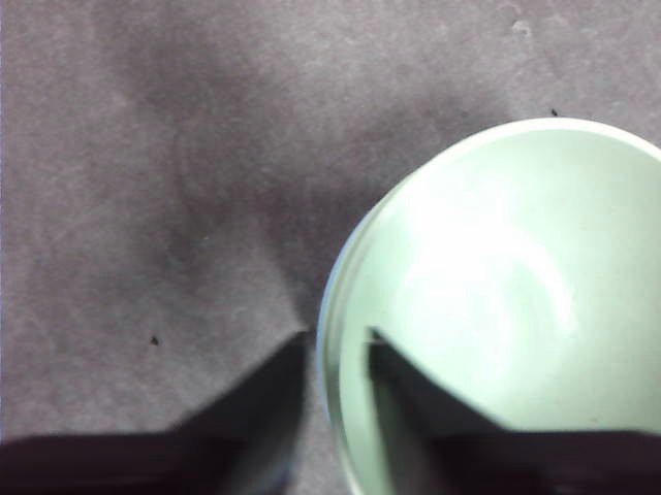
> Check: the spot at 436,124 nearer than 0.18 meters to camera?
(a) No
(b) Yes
(a)
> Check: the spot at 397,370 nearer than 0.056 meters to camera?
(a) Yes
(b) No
(b)
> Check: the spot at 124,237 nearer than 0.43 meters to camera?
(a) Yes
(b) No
(a)
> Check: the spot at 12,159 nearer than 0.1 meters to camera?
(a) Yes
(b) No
(b)
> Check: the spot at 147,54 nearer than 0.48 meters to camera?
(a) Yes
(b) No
(a)
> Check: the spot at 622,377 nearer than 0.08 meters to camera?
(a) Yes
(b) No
(b)
